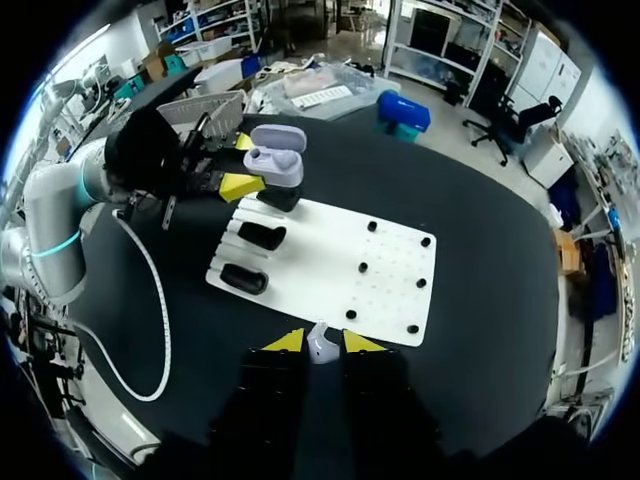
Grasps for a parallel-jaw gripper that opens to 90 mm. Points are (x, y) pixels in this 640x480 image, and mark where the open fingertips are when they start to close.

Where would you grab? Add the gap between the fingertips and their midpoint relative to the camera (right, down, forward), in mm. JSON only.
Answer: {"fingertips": [[257, 256], [271, 224]], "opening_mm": 49, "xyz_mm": [-79, -14, 271]}

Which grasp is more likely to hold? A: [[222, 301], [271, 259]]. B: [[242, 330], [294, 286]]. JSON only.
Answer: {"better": "A", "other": "misses"}

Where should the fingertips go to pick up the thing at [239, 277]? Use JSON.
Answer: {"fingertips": [[241, 300], [253, 264]]}

